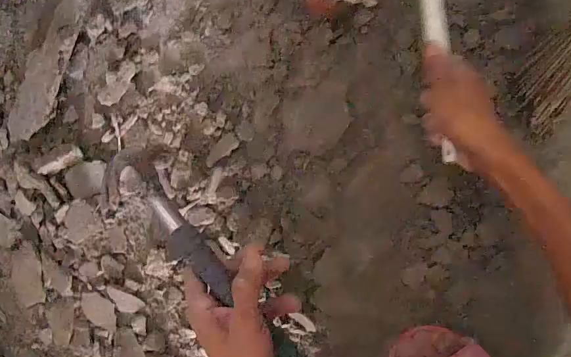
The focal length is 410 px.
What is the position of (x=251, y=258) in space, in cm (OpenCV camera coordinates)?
(-2.8, 6.5, 32.9)

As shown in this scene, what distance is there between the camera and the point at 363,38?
0.45 metres

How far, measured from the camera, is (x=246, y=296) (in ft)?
1.03

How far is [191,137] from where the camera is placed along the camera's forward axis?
47.1 cm

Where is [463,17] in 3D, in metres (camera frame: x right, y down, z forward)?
(0.199, -0.202, 0.426)

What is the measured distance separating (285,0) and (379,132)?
0.20 metres

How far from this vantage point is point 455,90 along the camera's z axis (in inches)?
13.92

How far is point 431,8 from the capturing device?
0.38 meters

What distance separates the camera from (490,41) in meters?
0.42

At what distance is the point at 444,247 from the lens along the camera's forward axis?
43.4 cm

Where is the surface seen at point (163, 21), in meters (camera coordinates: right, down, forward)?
(-0.161, -0.205, 0.478)

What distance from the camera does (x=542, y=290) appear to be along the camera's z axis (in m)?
0.42

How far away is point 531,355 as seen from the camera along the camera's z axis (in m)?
0.42
